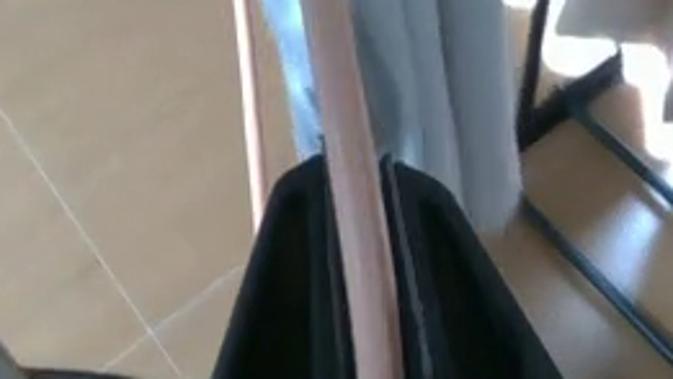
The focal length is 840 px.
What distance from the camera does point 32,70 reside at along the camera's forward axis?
1.441 m

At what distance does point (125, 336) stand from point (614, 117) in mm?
774

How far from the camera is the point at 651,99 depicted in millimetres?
1225

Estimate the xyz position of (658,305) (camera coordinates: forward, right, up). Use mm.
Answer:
(1089, 414, -150)

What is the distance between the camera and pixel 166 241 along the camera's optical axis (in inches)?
49.56

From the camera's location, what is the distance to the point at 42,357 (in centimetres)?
121.7

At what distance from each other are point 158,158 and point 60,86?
245 millimetres

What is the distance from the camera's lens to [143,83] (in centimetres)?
138.6

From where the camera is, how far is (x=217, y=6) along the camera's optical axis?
142.6 cm

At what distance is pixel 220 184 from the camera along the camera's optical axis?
1.280 m

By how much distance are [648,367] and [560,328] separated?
11.5cm

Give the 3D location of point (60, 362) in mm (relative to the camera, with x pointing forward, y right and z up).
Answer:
(1208, -405, -255)

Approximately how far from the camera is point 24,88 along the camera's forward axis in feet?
4.682

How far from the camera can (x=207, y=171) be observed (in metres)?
1.295

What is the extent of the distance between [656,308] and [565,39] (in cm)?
43.5

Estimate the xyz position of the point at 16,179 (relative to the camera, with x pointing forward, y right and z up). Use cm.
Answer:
(135.6, -52.4, 1.6)

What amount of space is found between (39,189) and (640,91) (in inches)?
36.76
